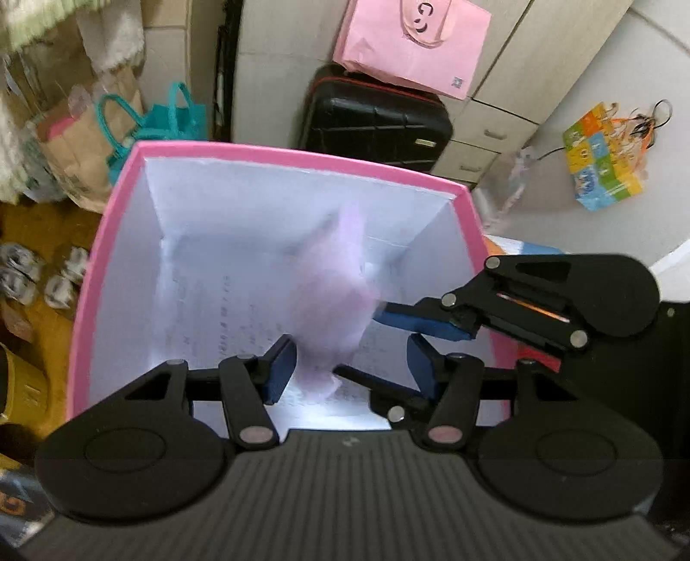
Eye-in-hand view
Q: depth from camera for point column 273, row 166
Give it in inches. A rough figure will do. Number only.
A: 7
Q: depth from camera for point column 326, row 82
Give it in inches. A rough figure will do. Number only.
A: 25
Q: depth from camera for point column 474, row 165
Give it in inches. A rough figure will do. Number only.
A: 44
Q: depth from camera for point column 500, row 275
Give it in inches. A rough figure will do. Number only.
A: 5
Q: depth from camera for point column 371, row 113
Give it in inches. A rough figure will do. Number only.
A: 25
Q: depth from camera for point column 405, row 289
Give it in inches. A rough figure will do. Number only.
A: 10
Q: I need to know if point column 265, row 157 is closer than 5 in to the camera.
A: nope
